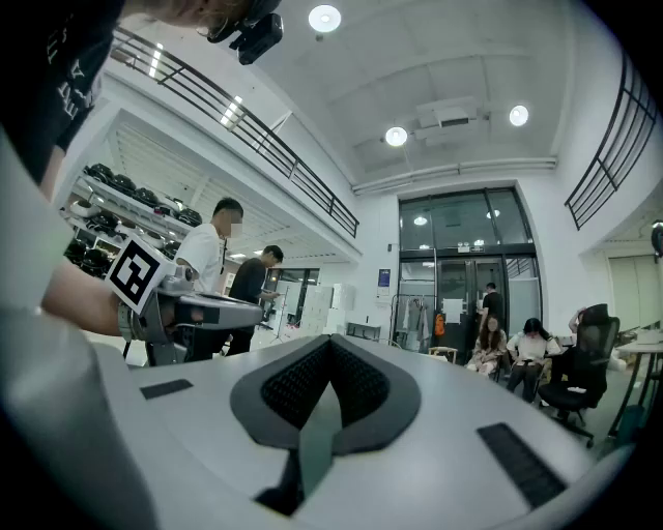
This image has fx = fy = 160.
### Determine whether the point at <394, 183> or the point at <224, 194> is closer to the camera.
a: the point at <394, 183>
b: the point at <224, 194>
b

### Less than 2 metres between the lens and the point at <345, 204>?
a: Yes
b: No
b

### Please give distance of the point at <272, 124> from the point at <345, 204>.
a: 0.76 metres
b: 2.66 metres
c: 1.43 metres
b

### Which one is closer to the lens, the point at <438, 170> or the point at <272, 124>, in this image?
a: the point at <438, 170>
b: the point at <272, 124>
b

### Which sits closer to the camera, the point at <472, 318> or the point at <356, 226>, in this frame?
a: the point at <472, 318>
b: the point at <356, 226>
a

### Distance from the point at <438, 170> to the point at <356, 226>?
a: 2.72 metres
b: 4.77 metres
a

